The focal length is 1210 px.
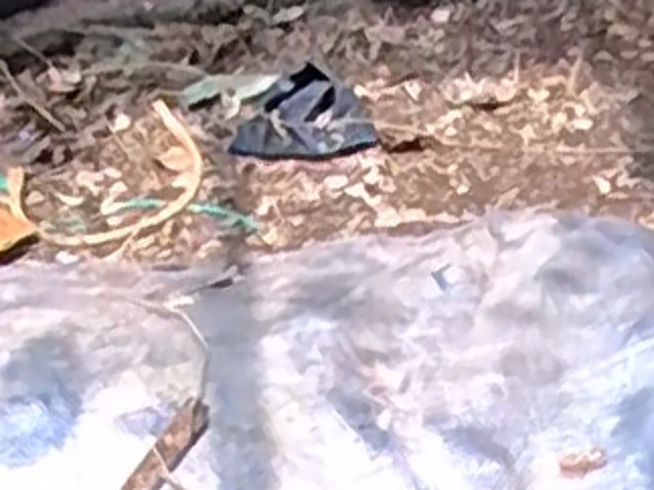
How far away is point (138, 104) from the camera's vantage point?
1382mm

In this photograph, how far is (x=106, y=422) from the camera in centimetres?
66.6

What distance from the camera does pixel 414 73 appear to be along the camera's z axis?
1.41m

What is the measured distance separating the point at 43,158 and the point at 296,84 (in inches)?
11.44

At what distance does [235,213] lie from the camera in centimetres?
122.5

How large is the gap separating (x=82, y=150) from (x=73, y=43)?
0.18 meters

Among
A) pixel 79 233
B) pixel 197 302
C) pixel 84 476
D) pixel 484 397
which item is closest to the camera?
pixel 84 476

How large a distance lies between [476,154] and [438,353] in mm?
557

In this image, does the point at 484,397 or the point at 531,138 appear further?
the point at 531,138

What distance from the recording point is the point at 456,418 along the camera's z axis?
695 mm

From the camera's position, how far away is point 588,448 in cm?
67.2

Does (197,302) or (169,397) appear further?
(197,302)

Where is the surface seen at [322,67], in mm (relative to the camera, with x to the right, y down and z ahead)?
(-5, -204, 1391)

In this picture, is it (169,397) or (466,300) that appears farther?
(466,300)

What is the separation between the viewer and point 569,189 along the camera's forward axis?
3.927ft

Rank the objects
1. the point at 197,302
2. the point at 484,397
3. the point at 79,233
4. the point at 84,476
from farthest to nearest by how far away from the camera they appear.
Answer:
the point at 79,233 > the point at 197,302 > the point at 484,397 > the point at 84,476

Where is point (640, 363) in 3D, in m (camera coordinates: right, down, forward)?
(0.186, 0.070, 0.711)

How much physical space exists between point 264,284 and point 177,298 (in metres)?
0.06

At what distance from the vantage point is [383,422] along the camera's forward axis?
2.251 feet

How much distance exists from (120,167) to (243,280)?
1.713ft

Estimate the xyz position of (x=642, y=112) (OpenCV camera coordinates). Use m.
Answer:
(0.344, -0.144, 1.313)

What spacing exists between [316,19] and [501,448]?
88.6 centimetres

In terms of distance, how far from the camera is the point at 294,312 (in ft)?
2.51
